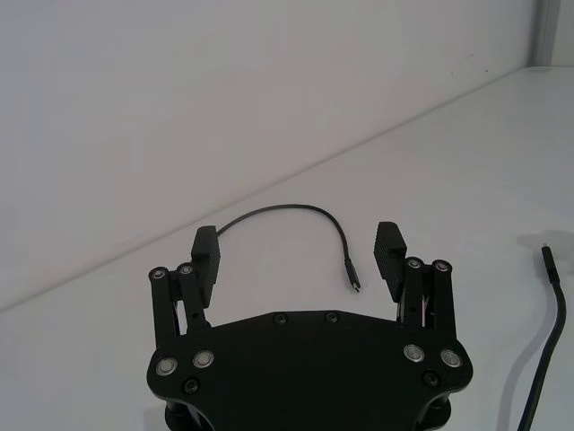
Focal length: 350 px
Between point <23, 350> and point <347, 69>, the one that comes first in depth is point <23, 350>.
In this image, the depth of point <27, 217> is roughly 42.3 centimeters.
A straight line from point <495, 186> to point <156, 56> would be 45.8 centimeters long.
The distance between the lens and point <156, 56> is 44.2 centimeters.
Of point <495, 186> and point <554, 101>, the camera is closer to point <495, 186>.
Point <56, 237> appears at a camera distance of 44.8 centimeters.
